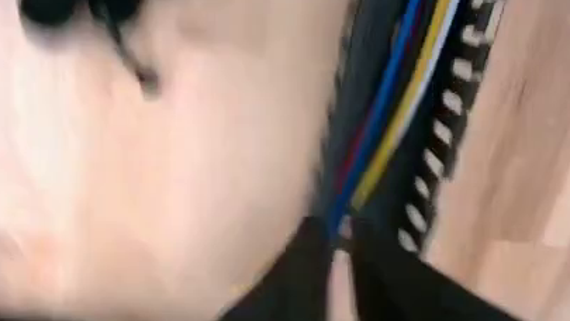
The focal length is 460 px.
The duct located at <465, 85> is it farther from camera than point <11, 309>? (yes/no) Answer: no
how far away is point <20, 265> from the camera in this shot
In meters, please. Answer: About 0.25m from the camera.
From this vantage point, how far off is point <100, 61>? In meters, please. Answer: 0.21m or so.
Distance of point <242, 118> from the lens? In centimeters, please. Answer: Maybe 22cm.
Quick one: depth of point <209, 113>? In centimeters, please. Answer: Approximately 22cm.
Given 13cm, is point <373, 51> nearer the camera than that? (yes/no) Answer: no
